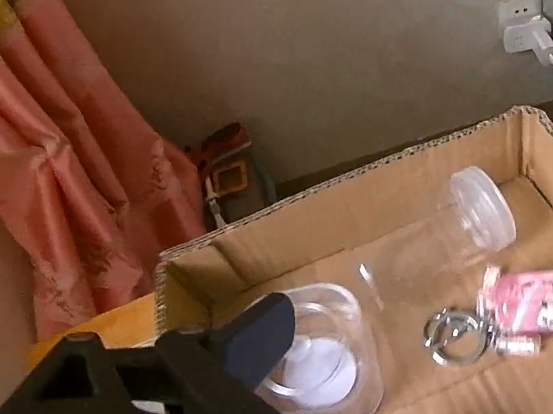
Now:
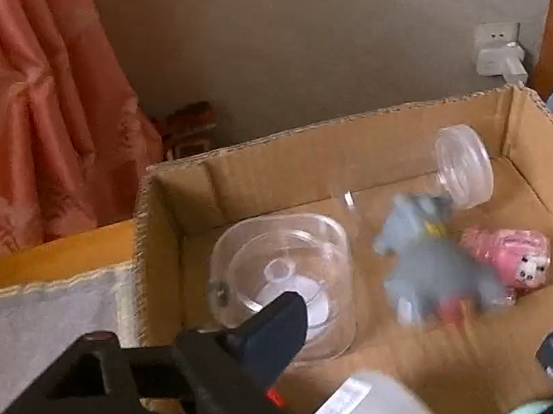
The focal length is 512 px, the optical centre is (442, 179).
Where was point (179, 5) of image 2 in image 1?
[189, 34]
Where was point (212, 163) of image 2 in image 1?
[221, 241]
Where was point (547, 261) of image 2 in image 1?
out of view
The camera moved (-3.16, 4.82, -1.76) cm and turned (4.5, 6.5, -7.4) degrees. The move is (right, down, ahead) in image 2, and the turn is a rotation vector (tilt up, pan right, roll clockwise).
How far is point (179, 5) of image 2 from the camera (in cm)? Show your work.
In image 1: (189, 34)
Lens distortion: too large to triangulate
Depth by eye ≈ 70.8 cm
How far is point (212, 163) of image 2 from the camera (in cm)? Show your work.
In image 1: (221, 241)
Lens distortion: too large to triangulate
Depth by eye ≈ 27.8 cm
